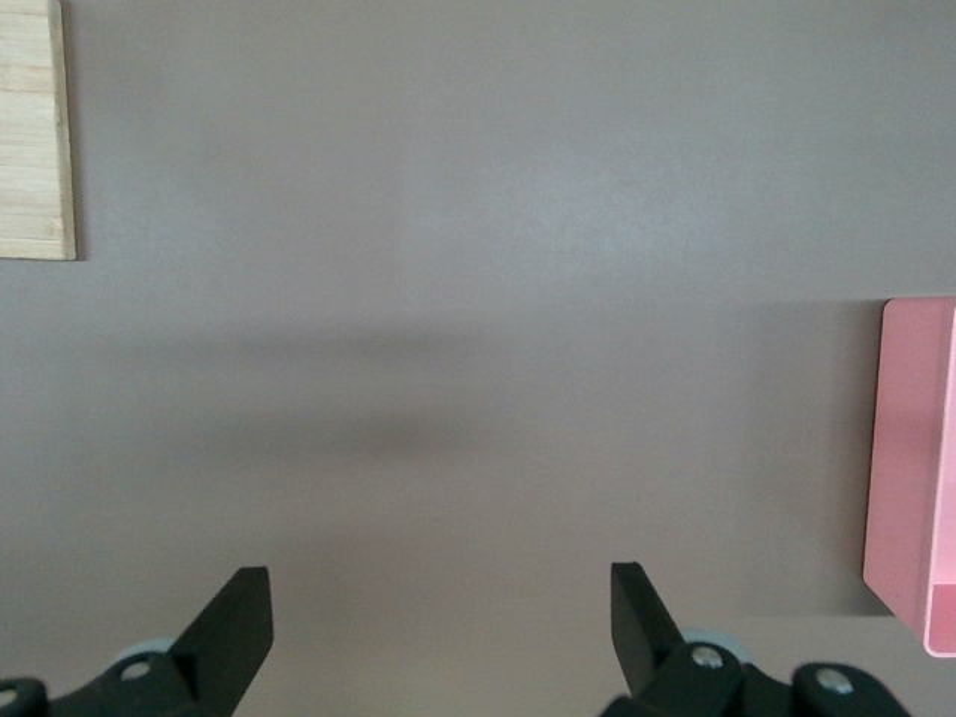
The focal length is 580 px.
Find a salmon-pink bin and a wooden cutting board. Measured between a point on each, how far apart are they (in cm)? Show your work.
Salmon-pink bin: at (911, 450), depth ≈ 52.1 cm
Wooden cutting board: at (35, 135), depth ≈ 54.4 cm
Gap in the image plane ≈ 86.8 cm
Depth gap = 54.4 - 52.1 = 2.3 cm
Distance = sqrt(gap in the image plane^2 + depth gap^2) = sqrt(86.8^2 + 2.3^2) = 86.8 cm
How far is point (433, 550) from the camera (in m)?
0.611
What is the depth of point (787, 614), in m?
0.612
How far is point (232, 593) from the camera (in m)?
0.129
